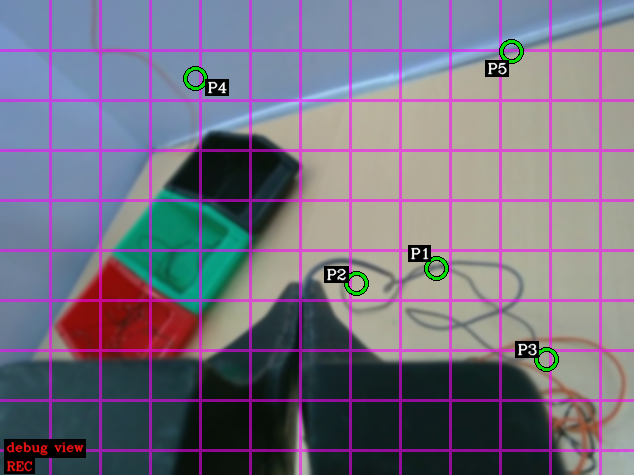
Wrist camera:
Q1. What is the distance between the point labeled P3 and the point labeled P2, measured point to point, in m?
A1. 0.189

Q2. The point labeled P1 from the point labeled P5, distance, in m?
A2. 0.326

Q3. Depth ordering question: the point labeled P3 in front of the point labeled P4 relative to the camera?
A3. yes

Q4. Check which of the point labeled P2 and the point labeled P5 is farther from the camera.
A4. point labeled P5

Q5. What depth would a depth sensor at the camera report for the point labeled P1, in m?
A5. 0.384

